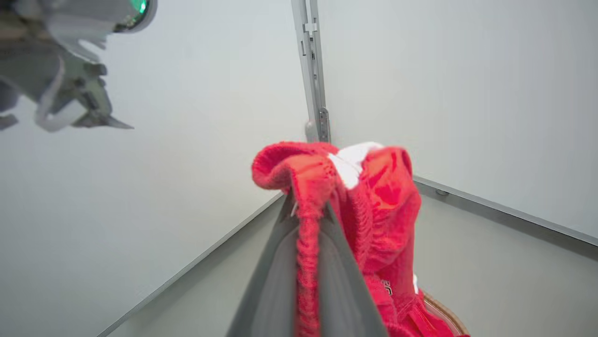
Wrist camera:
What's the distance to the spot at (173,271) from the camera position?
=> 0.549 m
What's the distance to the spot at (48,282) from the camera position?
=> 0.371 m
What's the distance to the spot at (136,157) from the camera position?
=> 0.412 m
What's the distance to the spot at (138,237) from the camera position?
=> 0.463 m
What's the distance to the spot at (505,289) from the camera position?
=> 0.474 m
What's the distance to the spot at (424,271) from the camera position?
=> 0.533 m
